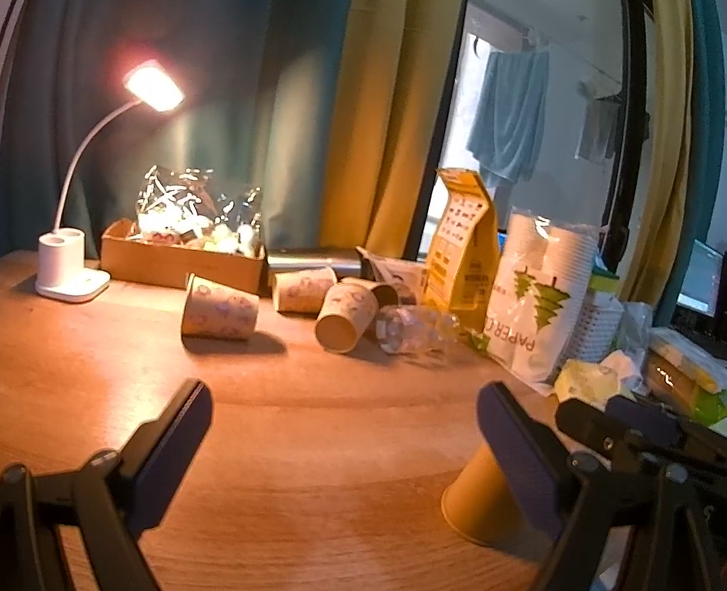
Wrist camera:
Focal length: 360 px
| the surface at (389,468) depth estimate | 26.8 cm |
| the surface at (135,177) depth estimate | 49.1 cm |
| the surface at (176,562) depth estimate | 14.0 cm |
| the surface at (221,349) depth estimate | 37.7 cm |
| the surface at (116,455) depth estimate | 6.7 cm |
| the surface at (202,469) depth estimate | 21.5 cm |
